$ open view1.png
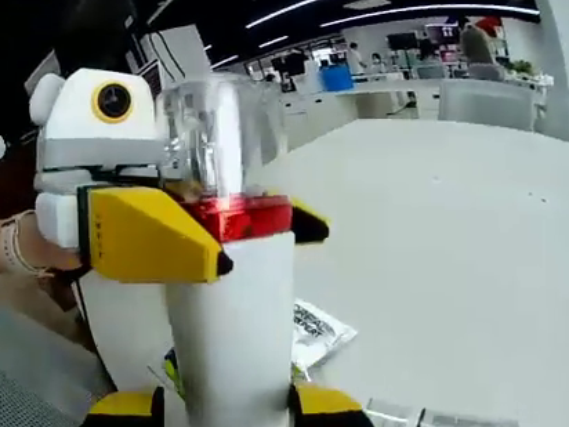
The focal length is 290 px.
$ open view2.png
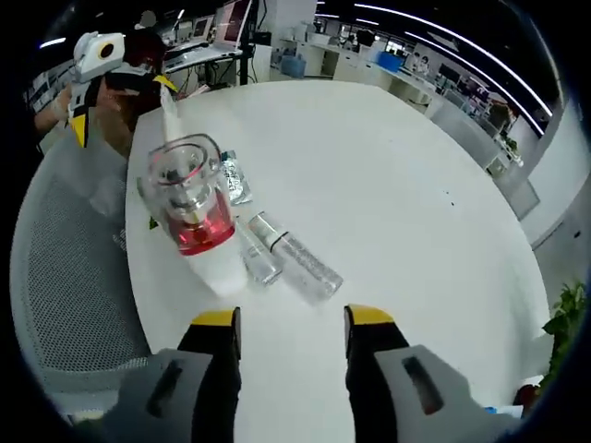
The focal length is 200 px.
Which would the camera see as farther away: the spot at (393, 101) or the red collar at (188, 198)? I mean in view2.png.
spot at (393, 101)

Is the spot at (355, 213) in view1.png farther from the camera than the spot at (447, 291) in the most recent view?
yep

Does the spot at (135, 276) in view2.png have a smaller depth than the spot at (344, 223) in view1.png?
yep

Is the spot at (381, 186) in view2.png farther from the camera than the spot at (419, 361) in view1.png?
yep

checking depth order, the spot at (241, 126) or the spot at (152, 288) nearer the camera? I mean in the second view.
spot at (152, 288)

